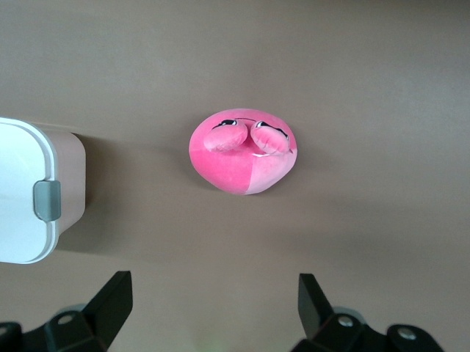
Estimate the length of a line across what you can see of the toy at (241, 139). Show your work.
Actual size ≈ 14.4 cm
Edges: (237, 108), (248, 193)
Apparent size = √((248 − 237)² + (193 − 108)²) = 86 px
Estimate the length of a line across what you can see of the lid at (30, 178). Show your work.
Actual size ≈ 22.1 cm
Edges: (30, 125), (30, 262)
Apparent size = 262 − 125 = 137 px
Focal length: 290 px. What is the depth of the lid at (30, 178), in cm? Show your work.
Depth = focal length × actual size / apparent size = 290 × 22.1 / 137 = 46.8 cm
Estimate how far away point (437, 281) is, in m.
0.603
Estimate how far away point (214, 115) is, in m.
0.505
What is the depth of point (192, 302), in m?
0.631
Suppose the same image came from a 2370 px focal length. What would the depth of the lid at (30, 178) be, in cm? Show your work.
Depth = focal length × actual size / apparent size = 2370 × 22.1 / 137 = 382.3 cm
